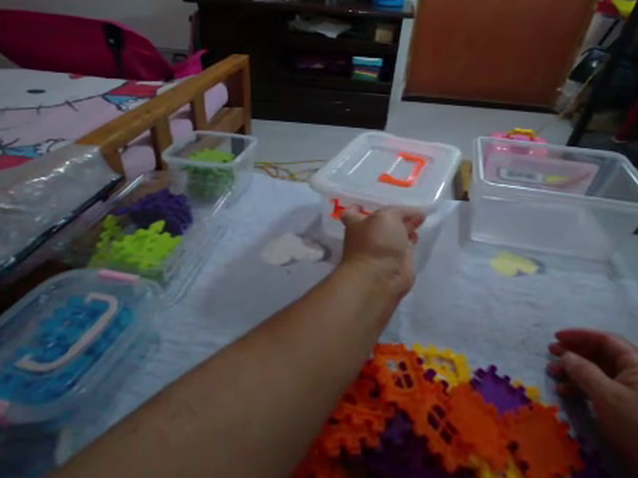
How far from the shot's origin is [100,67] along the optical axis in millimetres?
1213

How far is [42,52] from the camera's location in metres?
1.210

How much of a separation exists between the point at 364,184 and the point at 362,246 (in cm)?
16.6

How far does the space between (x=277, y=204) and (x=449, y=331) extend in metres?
0.299

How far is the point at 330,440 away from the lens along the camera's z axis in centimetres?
32.9

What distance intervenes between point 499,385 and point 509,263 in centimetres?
19.1

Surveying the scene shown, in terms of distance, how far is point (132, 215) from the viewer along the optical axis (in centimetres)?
55.8

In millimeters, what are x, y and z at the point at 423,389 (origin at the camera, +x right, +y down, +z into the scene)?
(77, 136, 373)

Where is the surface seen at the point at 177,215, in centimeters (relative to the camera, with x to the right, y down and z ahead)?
(-16.4, -4.1, 55.2)

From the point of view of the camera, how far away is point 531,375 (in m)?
0.437

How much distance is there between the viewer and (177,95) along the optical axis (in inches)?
30.54

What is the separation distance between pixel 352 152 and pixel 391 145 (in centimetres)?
6.3

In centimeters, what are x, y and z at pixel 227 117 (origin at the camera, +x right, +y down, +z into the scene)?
(-23.5, -40.6, 110.0)

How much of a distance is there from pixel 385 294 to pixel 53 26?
1.350 meters

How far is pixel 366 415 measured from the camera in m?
0.342

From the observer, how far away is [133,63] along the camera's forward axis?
122.6cm

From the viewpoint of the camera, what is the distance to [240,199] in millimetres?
648

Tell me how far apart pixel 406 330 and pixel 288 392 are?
0.227 meters
